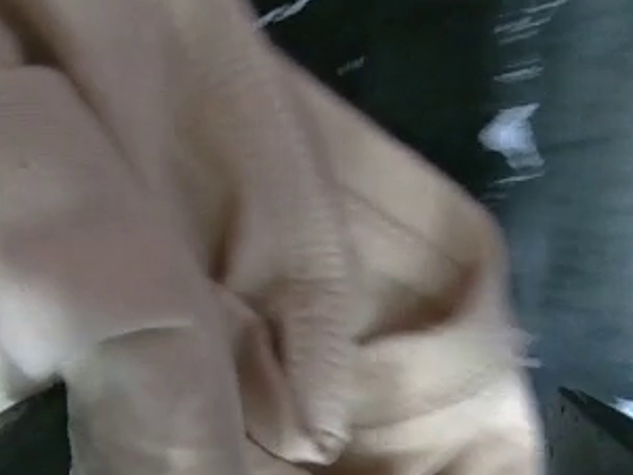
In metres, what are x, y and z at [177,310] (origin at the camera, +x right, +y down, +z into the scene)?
(-0.022, 0.011, 0.128)

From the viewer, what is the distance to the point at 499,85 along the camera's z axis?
0.484 ft

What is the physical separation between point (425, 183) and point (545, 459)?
77mm

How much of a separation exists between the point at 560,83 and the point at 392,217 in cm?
3.8

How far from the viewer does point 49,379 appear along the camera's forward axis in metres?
0.13

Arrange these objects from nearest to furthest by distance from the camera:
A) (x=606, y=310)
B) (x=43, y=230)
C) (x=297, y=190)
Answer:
(x=43, y=230)
(x=297, y=190)
(x=606, y=310)

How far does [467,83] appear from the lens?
148 mm

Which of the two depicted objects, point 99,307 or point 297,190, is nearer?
point 99,307

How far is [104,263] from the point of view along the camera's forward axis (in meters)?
0.12

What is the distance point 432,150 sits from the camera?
0.15 metres

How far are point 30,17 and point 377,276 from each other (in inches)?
2.89

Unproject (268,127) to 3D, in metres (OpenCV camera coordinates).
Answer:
(-0.008, -0.018, 0.140)

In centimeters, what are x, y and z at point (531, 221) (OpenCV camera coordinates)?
(4.1, -0.3, 15.9)

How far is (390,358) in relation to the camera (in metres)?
0.16

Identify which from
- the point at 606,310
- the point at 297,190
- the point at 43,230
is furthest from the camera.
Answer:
the point at 606,310

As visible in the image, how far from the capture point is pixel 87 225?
125mm

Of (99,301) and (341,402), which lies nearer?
(99,301)

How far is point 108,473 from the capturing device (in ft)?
0.41

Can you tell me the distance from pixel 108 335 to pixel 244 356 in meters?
0.03

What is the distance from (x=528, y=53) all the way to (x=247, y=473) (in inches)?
3.41

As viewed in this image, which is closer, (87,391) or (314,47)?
(87,391)

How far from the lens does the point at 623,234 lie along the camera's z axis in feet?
0.52
